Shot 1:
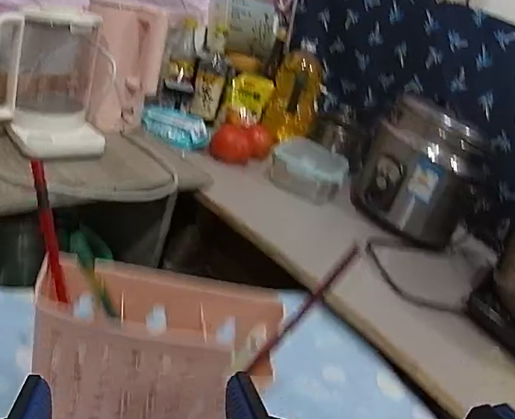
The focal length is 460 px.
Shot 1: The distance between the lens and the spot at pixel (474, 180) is 841 millimeters.
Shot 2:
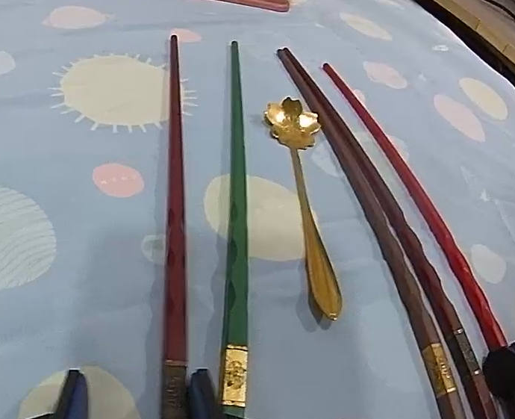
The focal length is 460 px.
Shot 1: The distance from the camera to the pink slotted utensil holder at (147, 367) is 297 millimeters.
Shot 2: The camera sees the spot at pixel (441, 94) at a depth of 338 millimeters.
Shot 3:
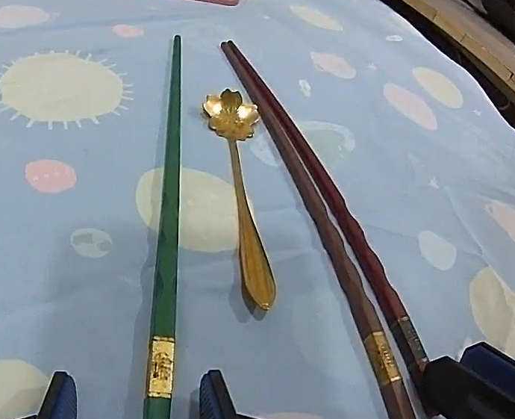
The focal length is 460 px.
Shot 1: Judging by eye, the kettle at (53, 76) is 640 millimeters from the camera.
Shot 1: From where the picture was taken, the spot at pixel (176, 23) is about 1073 millimeters away.
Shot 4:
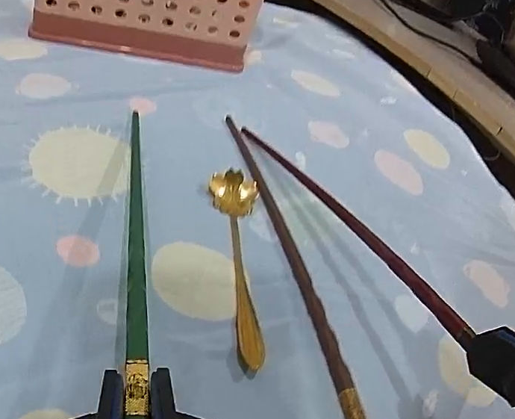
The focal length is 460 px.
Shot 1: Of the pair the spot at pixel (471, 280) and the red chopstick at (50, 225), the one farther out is the spot at pixel (471, 280).
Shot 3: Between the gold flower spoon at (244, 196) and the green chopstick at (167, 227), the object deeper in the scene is the gold flower spoon.
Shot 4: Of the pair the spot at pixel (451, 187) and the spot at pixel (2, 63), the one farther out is the spot at pixel (451, 187).
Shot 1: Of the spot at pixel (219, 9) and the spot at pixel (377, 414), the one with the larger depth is the spot at pixel (219, 9).
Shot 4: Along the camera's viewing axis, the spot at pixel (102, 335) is 172 millimeters out.
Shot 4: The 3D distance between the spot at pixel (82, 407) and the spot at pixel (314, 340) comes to 112 millimeters.
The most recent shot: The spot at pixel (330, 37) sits 571 millimeters from the camera.
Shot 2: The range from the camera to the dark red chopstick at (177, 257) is 156 millimeters.
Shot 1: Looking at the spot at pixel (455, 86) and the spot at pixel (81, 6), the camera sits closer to the spot at pixel (81, 6).
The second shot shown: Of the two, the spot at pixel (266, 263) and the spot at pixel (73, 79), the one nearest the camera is the spot at pixel (266, 263).
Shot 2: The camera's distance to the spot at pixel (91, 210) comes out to 158 millimeters.
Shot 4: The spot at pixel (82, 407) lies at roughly 147 millimeters from the camera.
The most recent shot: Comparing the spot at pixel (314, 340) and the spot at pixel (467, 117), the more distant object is the spot at pixel (467, 117).
